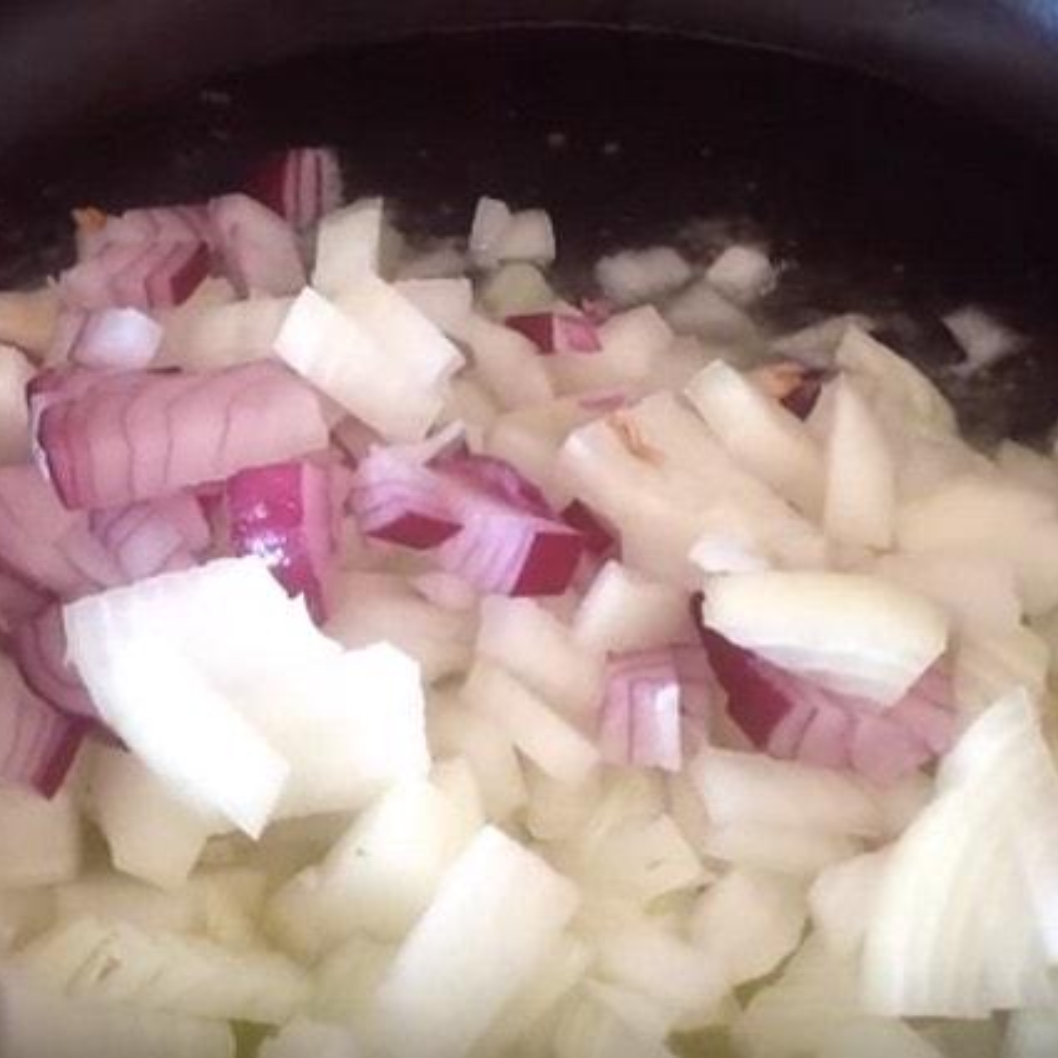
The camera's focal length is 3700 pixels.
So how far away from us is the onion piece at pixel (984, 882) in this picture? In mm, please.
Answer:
385 mm
